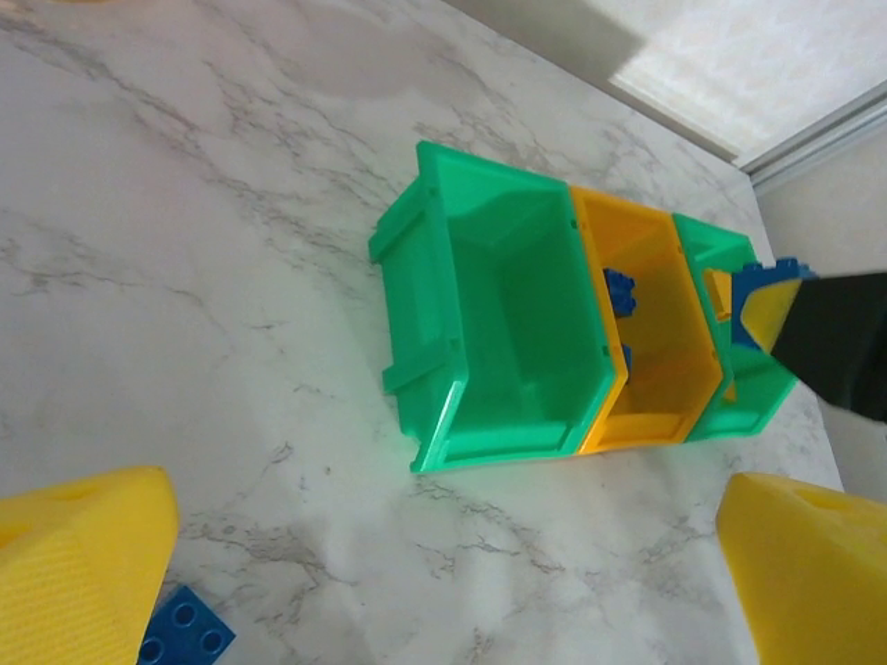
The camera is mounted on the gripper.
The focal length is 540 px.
lateral move to align with the blue lego located at (186,633) ... 4.2 inches to the left.
the blue lego located at (186,633) distance from lens ... 8.6 inches.
the orange bin located at (647,236) from gripper fingertips ... 15.8 inches.
